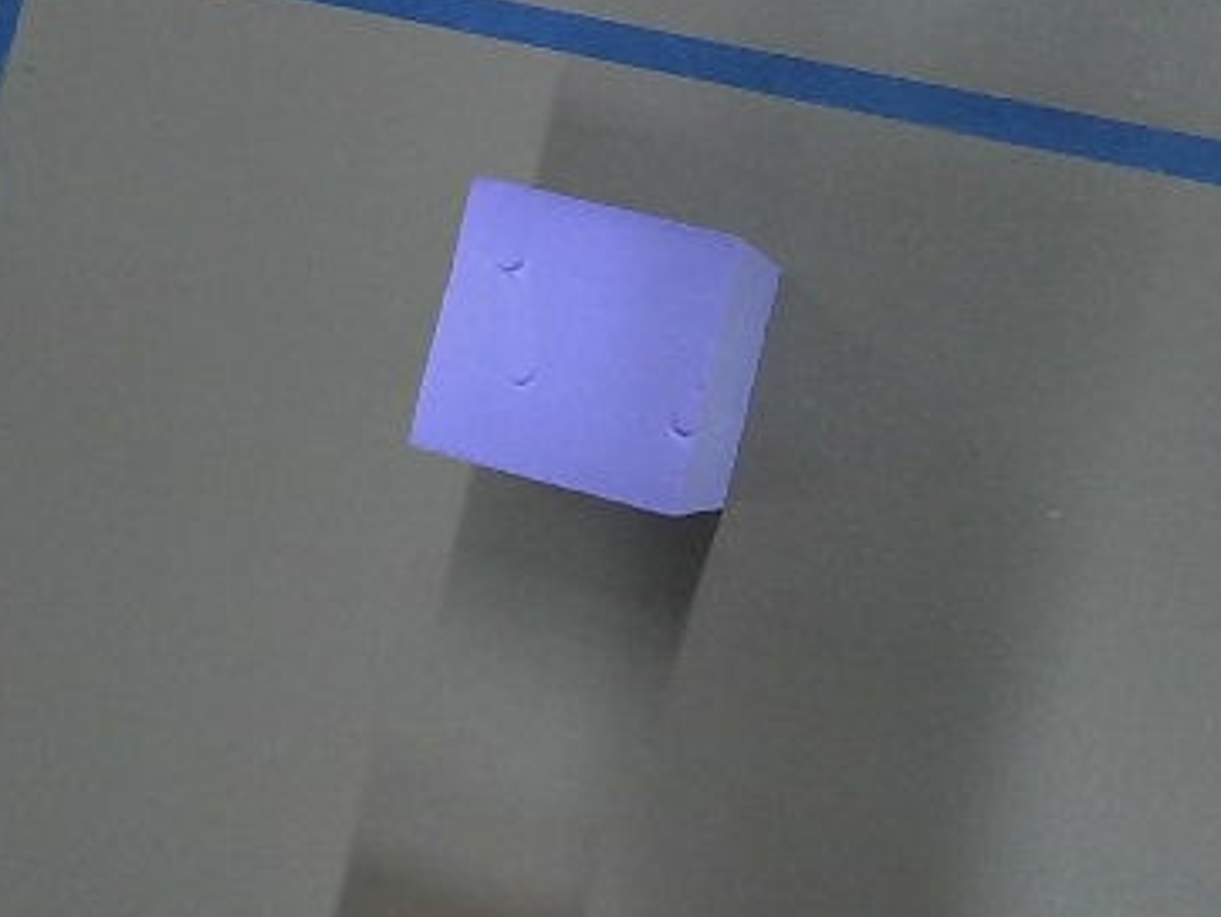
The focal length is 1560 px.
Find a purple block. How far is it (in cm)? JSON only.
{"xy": [603, 329], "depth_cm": 33.0}
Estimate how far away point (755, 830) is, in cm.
38.2
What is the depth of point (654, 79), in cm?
39.2
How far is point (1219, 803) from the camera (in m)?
0.360
